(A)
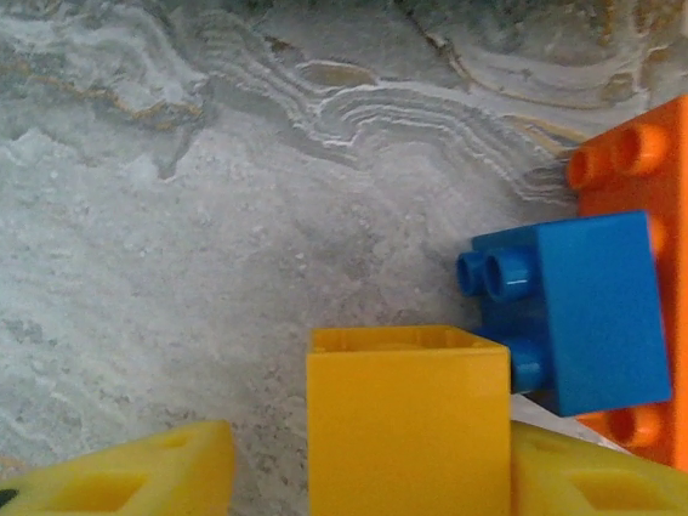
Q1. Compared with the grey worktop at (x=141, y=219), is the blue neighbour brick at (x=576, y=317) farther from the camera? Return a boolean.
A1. False

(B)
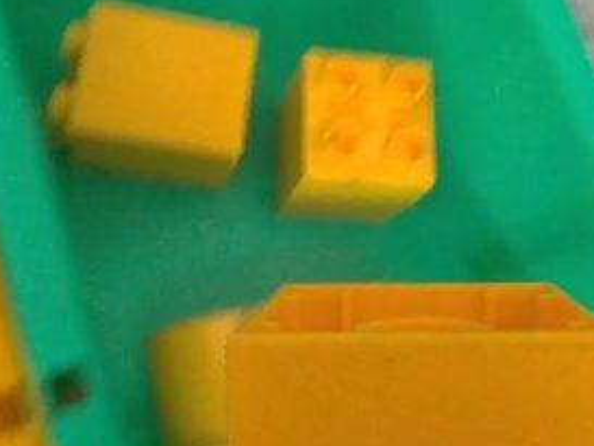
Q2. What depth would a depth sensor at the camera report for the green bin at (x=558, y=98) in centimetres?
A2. 17.3 centimeters

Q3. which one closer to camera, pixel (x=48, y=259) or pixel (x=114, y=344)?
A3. Pixel (x=48, y=259)

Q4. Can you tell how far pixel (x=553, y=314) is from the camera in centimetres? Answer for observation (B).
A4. 7.2 centimeters

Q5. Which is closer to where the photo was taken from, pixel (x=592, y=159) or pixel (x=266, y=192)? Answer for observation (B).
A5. Pixel (x=592, y=159)

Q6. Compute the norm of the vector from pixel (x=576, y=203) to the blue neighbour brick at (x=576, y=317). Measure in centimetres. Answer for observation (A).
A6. 4.3 centimeters

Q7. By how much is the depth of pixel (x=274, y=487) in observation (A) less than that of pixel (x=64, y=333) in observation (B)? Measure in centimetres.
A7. 4.1 centimeters

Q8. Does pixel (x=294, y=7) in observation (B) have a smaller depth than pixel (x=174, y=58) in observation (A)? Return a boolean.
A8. False

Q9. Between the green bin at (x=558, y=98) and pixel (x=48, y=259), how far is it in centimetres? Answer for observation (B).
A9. 10.3 centimeters

